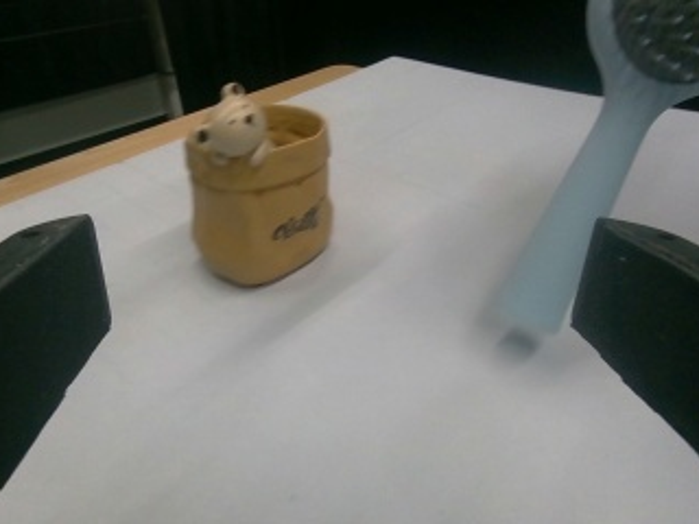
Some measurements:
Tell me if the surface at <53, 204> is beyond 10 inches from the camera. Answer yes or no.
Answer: Yes
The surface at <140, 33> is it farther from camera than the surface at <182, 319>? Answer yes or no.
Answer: Yes
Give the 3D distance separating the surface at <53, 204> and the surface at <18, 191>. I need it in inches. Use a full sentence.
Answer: Going straight from the surface at <53, 204> to the surface at <18, 191> covers 2.9 inches.
